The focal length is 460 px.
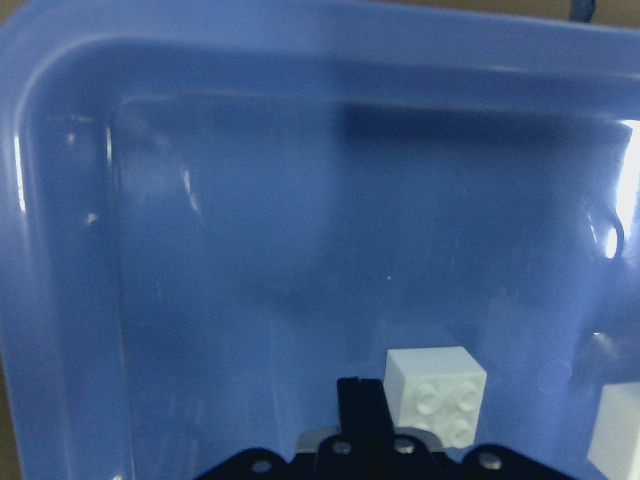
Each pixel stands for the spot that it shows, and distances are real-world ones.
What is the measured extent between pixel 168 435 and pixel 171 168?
99 mm

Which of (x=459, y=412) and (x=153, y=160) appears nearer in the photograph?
(x=153, y=160)

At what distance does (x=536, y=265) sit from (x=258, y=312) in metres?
0.11

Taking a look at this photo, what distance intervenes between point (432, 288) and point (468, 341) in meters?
0.03

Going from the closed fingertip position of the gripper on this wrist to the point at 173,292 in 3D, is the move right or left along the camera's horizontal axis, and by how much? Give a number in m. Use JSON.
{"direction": "left", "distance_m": 0.063}

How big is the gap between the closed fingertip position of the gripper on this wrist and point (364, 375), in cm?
2.3

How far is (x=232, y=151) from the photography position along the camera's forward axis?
14.7 centimetres

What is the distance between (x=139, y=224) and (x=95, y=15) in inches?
2.50

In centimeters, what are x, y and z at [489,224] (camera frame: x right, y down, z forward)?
(6.2, -0.7, 17.3)

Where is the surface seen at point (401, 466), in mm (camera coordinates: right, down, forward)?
(18, 51, 106)

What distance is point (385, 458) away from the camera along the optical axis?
11.0cm

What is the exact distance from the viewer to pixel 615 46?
128mm

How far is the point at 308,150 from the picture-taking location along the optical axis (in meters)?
0.15

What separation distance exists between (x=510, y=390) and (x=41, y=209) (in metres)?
0.19

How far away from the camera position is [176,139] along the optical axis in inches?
5.62

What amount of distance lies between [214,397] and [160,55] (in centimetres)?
11.8

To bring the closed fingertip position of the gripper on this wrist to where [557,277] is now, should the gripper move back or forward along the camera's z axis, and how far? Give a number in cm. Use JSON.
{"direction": "forward", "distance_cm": 2.6}

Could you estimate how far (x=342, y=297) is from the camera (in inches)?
6.70

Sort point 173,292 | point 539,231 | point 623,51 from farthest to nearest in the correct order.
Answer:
point 539,231 → point 173,292 → point 623,51

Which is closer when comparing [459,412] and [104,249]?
[104,249]

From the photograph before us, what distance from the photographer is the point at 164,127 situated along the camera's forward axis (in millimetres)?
141

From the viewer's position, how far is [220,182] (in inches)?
5.88

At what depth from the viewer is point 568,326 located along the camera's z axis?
0.640ft

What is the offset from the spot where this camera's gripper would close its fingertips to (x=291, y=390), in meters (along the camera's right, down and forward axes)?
(-0.024, -0.001, 0.017)

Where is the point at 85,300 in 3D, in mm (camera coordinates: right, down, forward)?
(-70, 17, 136)

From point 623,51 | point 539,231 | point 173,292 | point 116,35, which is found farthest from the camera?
point 539,231
